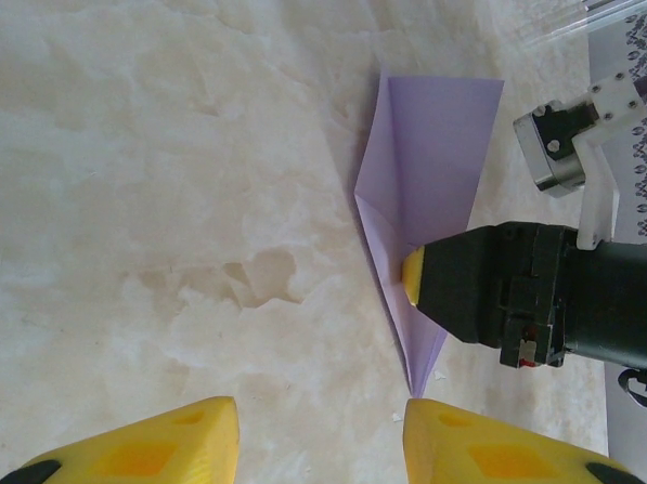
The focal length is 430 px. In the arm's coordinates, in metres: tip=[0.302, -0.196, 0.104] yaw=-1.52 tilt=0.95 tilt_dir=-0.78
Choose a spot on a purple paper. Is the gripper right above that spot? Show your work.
Purple paper: pixel (425, 156)
Spot straight below the gripper: (145, 376)
Offset right in the image ≈ 0.160 m
Offset up in the image ≈ 0.124 m
Image right, in the arm's axes = (cos(yaw), sin(yaw)) = (cos(-1.52), sin(-1.52)) = (0.051, -0.999)
Image up, in the arm's axes = (-sin(yaw), cos(yaw)) = (0.999, 0.051)
Move = offset right × image right + offset up × image up = 0.160 × (0.051, -0.999) + 0.124 × (0.999, 0.051) = (0.132, -0.154) m
New position = tip + move = (0.302, -0.196) + (0.132, -0.154) = (0.434, -0.350) m
Length of the move = √(0.132² + (-0.154)²) = 0.203 m
Lined up (within 0.02 m)? 0.203 ≥ 0.02, so no
